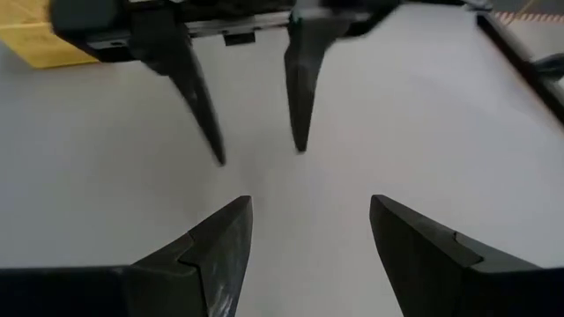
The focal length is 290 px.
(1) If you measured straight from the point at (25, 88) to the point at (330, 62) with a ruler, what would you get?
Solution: Roughly 34 centimeters.
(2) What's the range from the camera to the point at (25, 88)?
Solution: About 30 centimeters.
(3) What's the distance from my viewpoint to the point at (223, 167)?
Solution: Looks like 26 centimeters.
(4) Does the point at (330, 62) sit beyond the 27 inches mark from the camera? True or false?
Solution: False
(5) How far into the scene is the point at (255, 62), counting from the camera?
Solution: Close to 35 centimeters.
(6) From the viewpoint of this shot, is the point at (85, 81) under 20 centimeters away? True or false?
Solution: False
